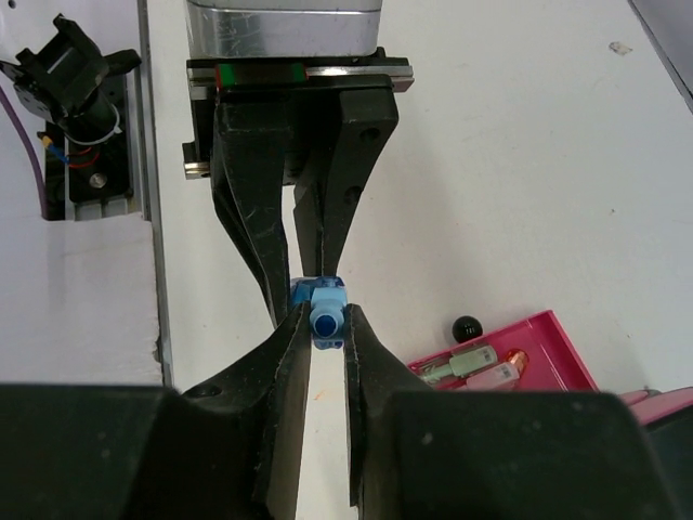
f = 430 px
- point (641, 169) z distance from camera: 53.2 cm
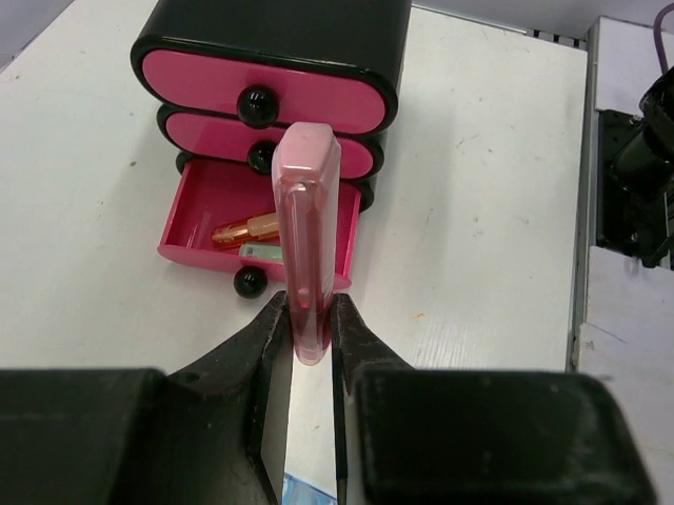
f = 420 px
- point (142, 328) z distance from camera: 37.3 cm
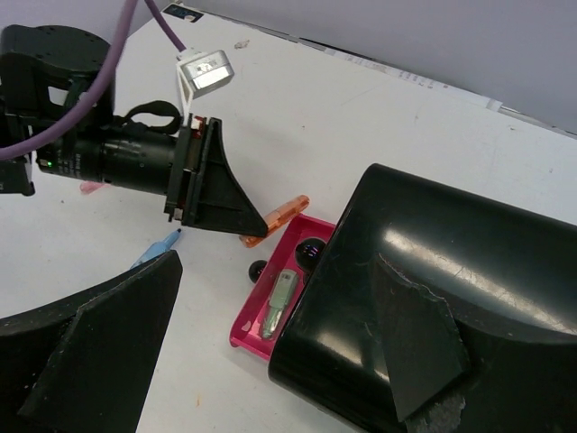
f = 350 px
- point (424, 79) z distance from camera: 58.8 cm
